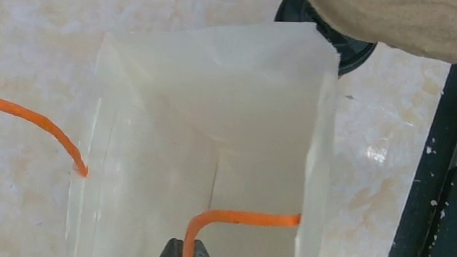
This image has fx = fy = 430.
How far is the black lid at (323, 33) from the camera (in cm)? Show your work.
Real size: about 8.5 cm
Opposite edges: (282, 2), (361, 62)
Size in pixels = sqrt((361 - 282)^2 + (62 - 2)^2) = 99 px
Distance = focal length * real size / size in pixels = 430 * 8.5 / 99 = 36.9 cm
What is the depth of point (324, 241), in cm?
44.0
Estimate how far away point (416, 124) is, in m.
0.44
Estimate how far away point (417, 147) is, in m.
0.44
